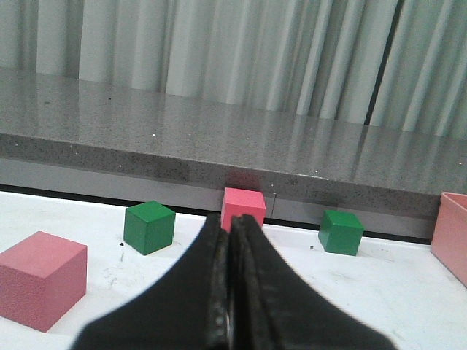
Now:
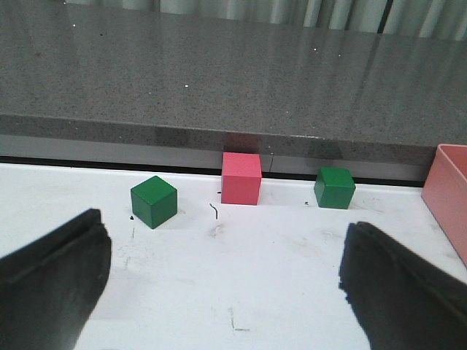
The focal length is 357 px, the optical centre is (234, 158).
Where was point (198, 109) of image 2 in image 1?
[201, 149]
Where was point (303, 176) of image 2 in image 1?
[306, 225]
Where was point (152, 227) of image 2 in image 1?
[144, 254]
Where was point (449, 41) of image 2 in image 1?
[431, 135]
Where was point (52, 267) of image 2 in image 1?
on the gripper
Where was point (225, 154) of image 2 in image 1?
[226, 189]
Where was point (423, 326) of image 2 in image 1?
on the gripper
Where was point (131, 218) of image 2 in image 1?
[121, 244]
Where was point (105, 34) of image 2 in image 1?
[113, 98]
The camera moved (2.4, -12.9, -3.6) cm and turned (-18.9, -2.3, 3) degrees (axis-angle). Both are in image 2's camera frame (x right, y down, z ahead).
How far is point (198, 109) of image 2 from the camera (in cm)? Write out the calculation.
Match in image 1: (201, 149)
Lens distortion: small
Corrected for the turn = (201, 149) rotated by (18.9, 2.3, -3) degrees = (210, 27)
Parallax in y = 27 − 109 = -82 px
Pixels from centre = 27 − 158 = -131 px
Depth = (focal length × move down − pixels from centre × move ahead) ÷ parallax = (357 × (-12.9) − (-131) × (-3.6)) ÷ (-82) = (-4605.3 − 471.6) ÷ (-82) = -5076.9 ÷ (-82) = 61.9 cm
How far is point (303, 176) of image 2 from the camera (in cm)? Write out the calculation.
Match in image 1: (306, 225)
Lens distortion: small
Corrected for the turn = (306, 225) rotated by (18.9, 2.3, -3) degrees = (321, 102)
Parallax in y = 102 − 176 = -74 px
Pixels from centre = 102 − 158 = -56 px
Depth = (focal length × move down − pixels from centre × move ahead) ÷ parallax = (357 × (-12.9) − (-56) × (-3.6)) ÷ (-74) = (-4605.3 − 201.6) ÷ (-74) = -4806.9 ÷ (-74) = 65.0 cm
